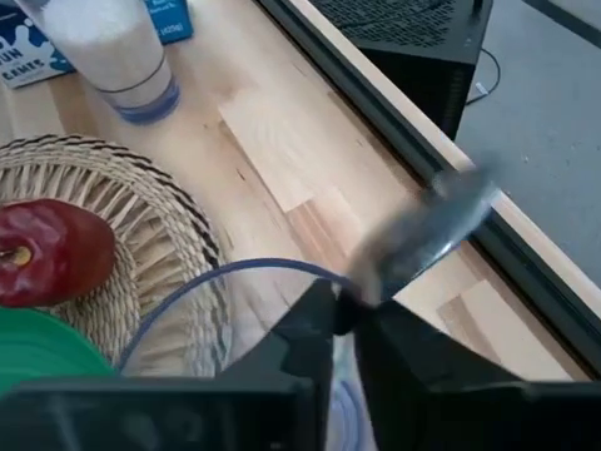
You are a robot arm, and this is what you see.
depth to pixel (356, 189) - 0.310 metres
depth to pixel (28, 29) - 0.364 metres
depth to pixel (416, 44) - 0.710 metres
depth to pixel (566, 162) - 1.191 metres
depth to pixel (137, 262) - 0.296 metres
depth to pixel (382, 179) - 0.311 metres
